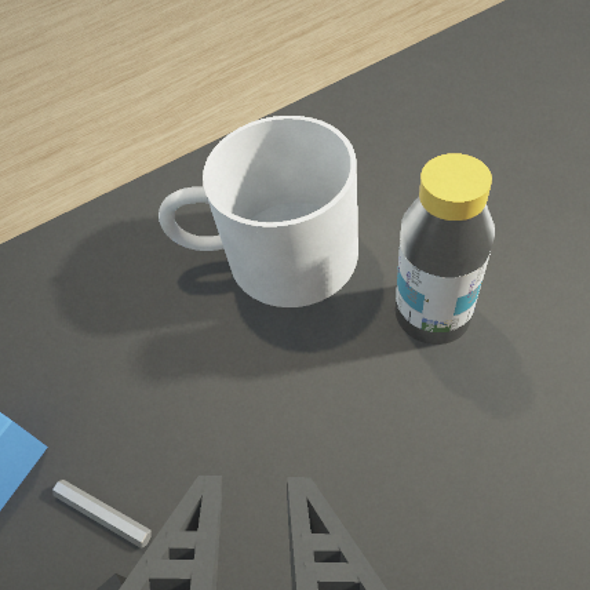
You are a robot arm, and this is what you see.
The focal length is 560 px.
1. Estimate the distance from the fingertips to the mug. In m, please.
about 0.303 meters
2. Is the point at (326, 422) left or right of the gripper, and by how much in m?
right: 0.041 meters
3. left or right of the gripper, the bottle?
right
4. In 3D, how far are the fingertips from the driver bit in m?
about 0.223 meters
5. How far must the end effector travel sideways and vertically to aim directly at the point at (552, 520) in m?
right: 0.143 meters, down: 0.137 meters
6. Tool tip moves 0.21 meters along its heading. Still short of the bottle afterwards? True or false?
false
